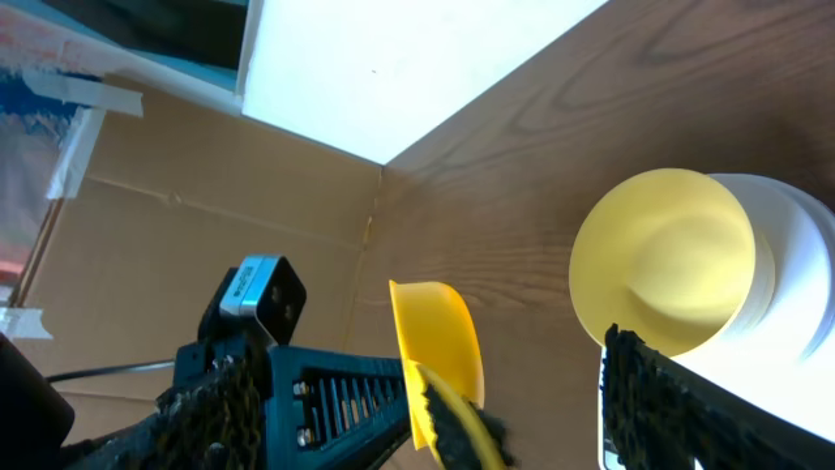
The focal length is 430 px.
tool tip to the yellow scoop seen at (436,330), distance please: ~5 centimeters
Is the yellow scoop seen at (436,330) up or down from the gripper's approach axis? down
